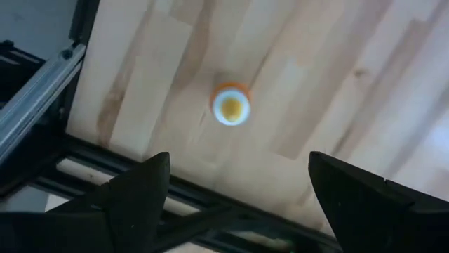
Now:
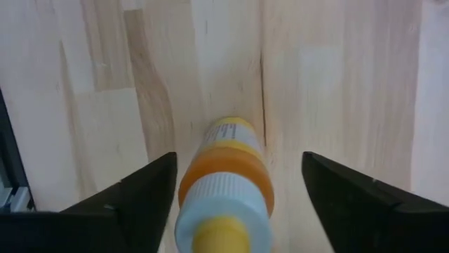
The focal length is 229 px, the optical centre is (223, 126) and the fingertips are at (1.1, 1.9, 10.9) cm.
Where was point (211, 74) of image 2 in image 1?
[237, 47]
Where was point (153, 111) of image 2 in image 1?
[196, 46]
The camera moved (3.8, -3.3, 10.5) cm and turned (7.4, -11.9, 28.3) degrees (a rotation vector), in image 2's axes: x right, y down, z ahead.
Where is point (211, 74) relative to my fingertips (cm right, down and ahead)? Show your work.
Match in image 1: (237, 47)
Lens distortion: small
With the camera's turn undone = (237, 47) rotated by (-7.4, 11.9, -28.3) degrees = (251, 68)
Parallax in x = 251 - 211 = 40 px
Pixels from centre = 251 - 223 = 28 px
Depth = (focal length * move right - pixels from centre * move ahead) / parallax = (229 * 3.8 - 28 * 10.5) / 40 = (870.2 - 294) / 40 = 576.2 / 40 = 14.4 cm
Right of the camera = (x - centre x) * depth / focal length = (211 - 223) * 14.4 / 229 = -0.8 cm
Down from the camera = (y - centre y) * depth / focal length = (74 - 126) * 14.4 / 229 = -3.3 cm
From the fingertips = (right, down, depth) - fingertips = (-0.8, -3.3, 14.4) - (1.1, 1.9, 10.9) = (-1.9, -5.2, 3.5) cm
Between the fingers? no
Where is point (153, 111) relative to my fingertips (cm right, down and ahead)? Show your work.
Match in image 1: (196, 46)
Lens distortion: small
With the camera's turn undone = (196, 46) rotated by (-7.4, 11.9, -28.3) degrees = (216, 88)
Parallax in x = 216 - 153 = 63 px
Pixels from centre = 216 - 223 = -7 px
Depth = (focal length * move right - pixels from centre * move ahead) / parallax = (229 * 3.8 - (-7) * 10.5) / 63 = (870.2 - (-73.5)) / 63 = 943.7 / 63 = 15.0 cm
Right of the camera = (x - centre x) * depth / focal length = (153 - 223) * 15.0 / 229 = -4.6 cm
Down from the camera = (y - centre y) * depth / focal length = (111 - 126) * 15.0 / 229 = -1.0 cm
From the fingertips = (right, down, depth) - fingertips = (-4.6, -1.0, 15.0) - (1.1, 1.9, 10.9) = (-5.7, -2.9, 4.1) cm
Between the fingers? no
